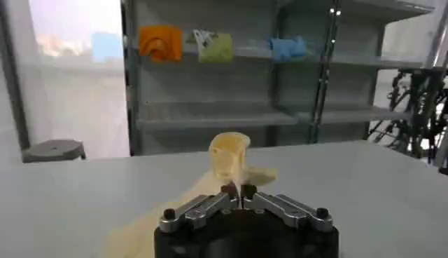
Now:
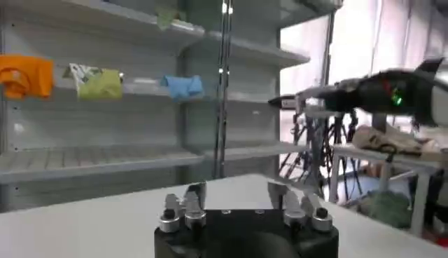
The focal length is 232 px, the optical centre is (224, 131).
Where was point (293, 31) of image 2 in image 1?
out of view
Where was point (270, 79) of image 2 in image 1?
[372, 36]
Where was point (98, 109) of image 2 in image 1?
[204, 70]
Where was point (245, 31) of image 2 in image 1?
out of view
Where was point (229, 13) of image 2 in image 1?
out of view
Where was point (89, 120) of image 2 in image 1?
[197, 79]
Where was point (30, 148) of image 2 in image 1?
[155, 102]
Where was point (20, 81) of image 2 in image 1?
[162, 48]
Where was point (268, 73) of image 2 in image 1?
[371, 29]
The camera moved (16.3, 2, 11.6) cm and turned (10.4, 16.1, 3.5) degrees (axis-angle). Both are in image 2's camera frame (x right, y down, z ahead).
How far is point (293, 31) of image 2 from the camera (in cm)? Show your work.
Match in image 1: out of view, so can't triangulate
Depth ≈ 178.2 cm
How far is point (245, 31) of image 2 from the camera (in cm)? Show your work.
Match in image 1: out of view, so can't triangulate
Depth ≈ 157.0 cm
